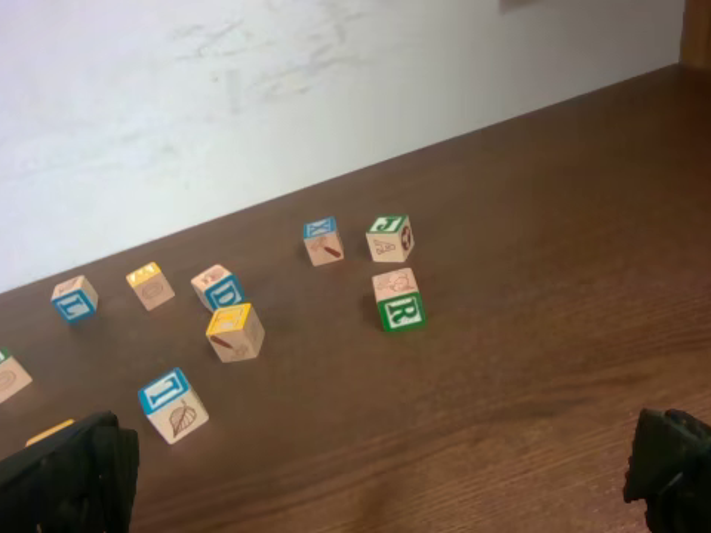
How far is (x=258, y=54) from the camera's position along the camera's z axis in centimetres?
51.7

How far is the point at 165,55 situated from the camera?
19.73 inches

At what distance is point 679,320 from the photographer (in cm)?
28.8

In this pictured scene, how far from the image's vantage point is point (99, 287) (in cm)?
53.2

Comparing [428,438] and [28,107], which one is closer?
[428,438]

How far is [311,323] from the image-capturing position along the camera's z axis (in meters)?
0.380

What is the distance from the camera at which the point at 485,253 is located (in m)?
0.394

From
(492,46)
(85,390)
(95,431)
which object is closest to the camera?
(95,431)

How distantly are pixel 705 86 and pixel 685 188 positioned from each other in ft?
0.763

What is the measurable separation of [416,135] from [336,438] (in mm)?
417

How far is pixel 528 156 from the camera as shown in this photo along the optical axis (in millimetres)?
513

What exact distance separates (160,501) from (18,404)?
202mm

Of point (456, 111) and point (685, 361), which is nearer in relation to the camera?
point (685, 361)

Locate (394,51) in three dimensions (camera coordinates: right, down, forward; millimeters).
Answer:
(44, -244, 541)

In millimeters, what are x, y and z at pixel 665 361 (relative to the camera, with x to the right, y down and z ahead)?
(174, 54, 267)

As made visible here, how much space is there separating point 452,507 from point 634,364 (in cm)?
13.3

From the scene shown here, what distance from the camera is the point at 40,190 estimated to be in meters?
0.545

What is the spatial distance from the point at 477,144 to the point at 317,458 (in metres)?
0.424

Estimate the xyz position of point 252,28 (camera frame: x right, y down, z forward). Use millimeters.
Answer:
(-108, -251, 504)

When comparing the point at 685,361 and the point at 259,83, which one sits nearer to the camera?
the point at 685,361

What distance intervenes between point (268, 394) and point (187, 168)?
0.339 m

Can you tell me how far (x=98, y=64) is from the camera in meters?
0.494

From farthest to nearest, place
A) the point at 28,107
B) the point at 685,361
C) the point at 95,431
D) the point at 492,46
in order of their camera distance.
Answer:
the point at 492,46, the point at 28,107, the point at 685,361, the point at 95,431
